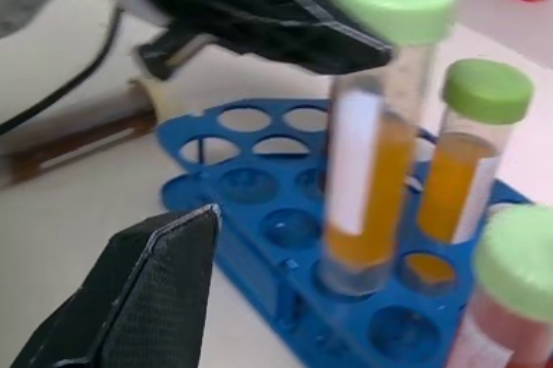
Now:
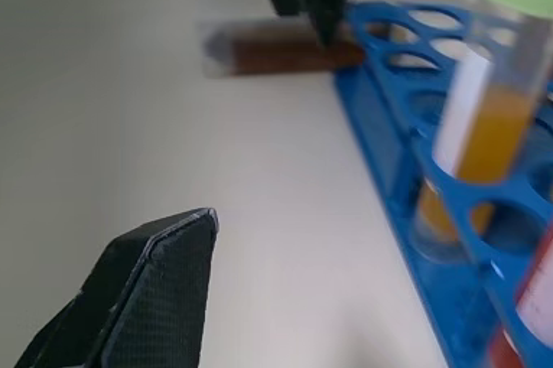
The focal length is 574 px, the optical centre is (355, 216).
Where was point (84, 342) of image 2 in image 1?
on the gripper
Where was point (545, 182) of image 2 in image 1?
[402, 267]
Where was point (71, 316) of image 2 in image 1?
on the gripper
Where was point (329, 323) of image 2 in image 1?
out of view
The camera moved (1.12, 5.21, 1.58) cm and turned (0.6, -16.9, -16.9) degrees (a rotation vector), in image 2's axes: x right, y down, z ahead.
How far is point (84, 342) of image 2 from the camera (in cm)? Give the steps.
Match in image 1: it moves with the camera, so can't triangulate
Depth ~ 6.2 cm
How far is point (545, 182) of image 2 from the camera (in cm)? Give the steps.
Match in image 1: (402, 267)
Lens distortion: small
Without the rotation = (402, 267) rotated by (-0.6, 16.9, 16.9) degrees = (560, 315)
Shift in y = 315 - 182 = 133 px
Pixels from centre = 315 - 216 = 99 px
Depth = (focal length * move down - pixels from centre * move ahead) / shift = (574 * 5.21 - 99 * 1.58) / 133 = (2990.54 - 156.42) / 133 = 2834.12 / 133 = 21.3 cm
